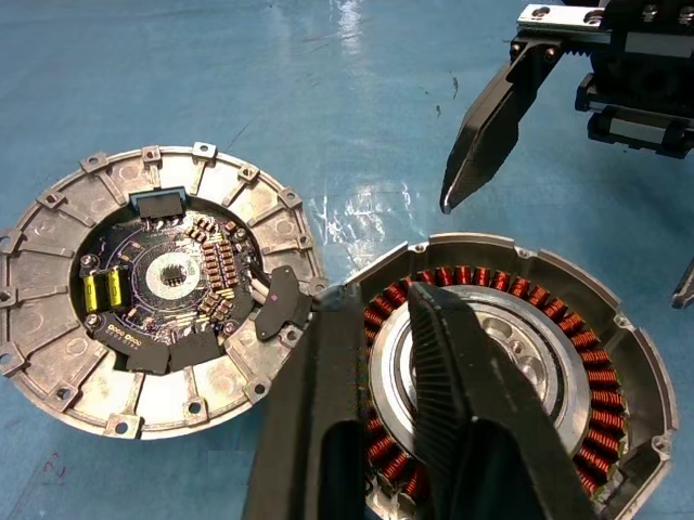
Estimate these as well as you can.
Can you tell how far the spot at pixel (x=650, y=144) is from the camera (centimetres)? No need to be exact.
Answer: 16 cm
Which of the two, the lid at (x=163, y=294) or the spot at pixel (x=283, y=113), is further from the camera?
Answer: The spot at pixel (x=283, y=113)
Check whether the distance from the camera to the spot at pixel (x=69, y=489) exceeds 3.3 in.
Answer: Yes
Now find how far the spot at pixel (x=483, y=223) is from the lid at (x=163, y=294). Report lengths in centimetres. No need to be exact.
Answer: 14 cm
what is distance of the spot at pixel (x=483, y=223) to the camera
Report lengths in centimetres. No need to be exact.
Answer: 20 cm
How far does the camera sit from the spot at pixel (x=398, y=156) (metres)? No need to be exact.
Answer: 0.23 m
